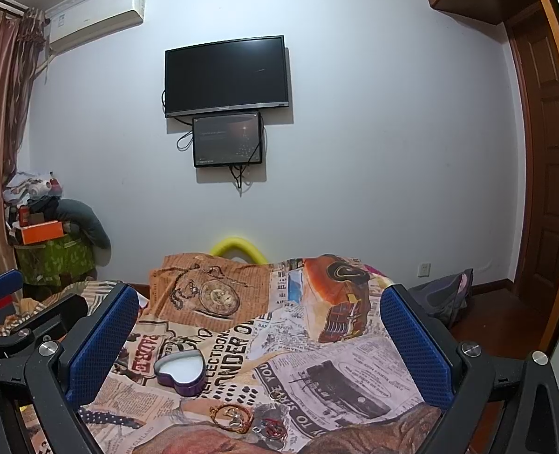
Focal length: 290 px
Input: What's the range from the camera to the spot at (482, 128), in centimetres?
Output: 150.5 cm
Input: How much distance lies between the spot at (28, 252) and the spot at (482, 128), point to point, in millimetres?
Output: 3069 mm
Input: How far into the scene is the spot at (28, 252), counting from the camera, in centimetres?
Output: 128.5 cm
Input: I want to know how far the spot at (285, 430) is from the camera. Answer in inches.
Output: 12.1 in
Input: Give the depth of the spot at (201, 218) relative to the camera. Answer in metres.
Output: 1.691 m
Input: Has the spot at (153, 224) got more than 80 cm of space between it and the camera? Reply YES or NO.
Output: YES
